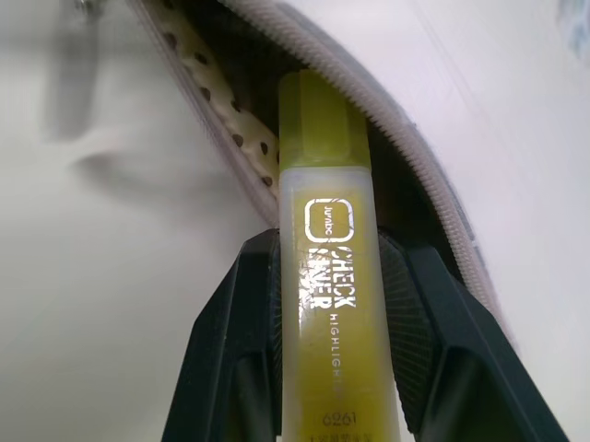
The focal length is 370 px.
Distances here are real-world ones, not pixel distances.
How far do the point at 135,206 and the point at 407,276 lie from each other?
102 mm

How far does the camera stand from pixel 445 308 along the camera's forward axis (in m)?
0.06

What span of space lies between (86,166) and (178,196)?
0.113 feet

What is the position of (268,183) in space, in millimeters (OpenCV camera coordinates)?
(-6, -11, 105)

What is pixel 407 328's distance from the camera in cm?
6.9

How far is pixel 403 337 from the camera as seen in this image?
0.07m

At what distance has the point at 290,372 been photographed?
0.241ft

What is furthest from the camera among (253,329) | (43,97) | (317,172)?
(43,97)

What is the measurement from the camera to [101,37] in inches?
6.12

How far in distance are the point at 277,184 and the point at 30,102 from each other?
10.2 centimetres

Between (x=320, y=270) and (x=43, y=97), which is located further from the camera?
(x=43, y=97)

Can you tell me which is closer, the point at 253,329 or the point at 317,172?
the point at 253,329

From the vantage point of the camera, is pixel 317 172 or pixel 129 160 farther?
pixel 129 160

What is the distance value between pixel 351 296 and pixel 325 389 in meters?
0.02

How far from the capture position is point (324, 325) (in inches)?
2.99

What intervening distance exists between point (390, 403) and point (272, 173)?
0.06 meters

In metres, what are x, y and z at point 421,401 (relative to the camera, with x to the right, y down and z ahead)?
(0.023, 0.032, 0.063)

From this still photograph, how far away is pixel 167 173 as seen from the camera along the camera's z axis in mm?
142

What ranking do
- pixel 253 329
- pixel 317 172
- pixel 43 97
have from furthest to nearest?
pixel 43 97
pixel 317 172
pixel 253 329

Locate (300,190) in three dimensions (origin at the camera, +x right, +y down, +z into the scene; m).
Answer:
(0.002, -0.007, 0.087)

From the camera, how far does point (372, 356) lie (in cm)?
7.4

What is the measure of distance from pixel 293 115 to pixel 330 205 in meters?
0.03

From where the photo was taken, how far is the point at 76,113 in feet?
0.46
